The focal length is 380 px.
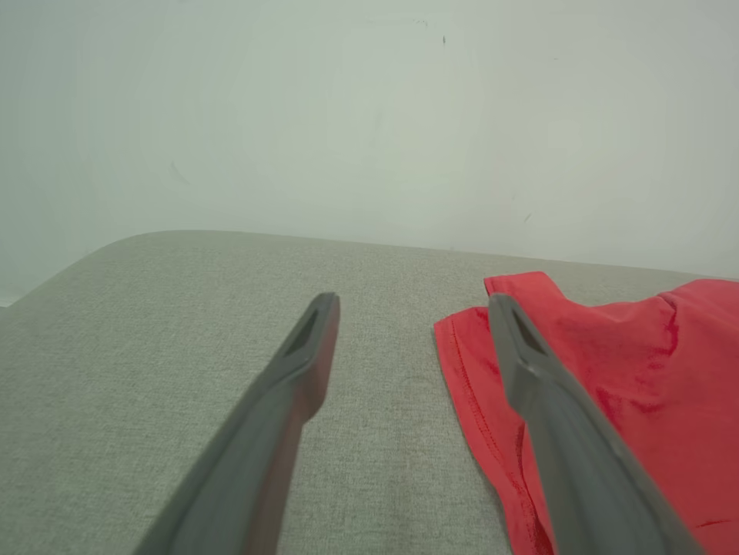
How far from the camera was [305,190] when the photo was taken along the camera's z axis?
0.626 m

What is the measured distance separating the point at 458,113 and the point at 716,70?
1.309 feet

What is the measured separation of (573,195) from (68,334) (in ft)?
2.228

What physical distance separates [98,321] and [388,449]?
0.255 metres

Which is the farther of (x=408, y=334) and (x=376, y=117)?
(x=376, y=117)

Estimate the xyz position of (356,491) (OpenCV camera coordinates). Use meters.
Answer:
(-0.007, 0.111, 0.188)

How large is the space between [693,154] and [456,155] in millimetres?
397

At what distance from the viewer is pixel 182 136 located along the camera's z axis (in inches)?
23.56

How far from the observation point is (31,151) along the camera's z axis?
2.025 feet

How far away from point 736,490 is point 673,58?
1.982ft

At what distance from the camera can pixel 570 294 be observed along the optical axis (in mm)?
369

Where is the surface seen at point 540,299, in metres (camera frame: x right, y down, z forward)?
(0.125, 0.016, 0.262)

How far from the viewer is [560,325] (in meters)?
0.237

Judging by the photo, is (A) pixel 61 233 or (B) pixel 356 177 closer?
(B) pixel 356 177

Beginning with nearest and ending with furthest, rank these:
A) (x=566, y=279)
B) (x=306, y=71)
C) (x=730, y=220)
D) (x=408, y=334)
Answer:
(x=408, y=334) → (x=566, y=279) → (x=306, y=71) → (x=730, y=220)

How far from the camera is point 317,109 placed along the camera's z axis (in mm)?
571

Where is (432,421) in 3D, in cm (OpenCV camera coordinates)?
(3.9, 8.9, 22.4)

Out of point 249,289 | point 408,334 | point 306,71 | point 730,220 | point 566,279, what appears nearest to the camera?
point 408,334

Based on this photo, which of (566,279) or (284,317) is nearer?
(284,317)

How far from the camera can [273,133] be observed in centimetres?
58.9

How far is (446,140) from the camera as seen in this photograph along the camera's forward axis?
579 millimetres

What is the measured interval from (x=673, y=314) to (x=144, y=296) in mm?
417

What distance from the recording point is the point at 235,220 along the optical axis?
0.655m
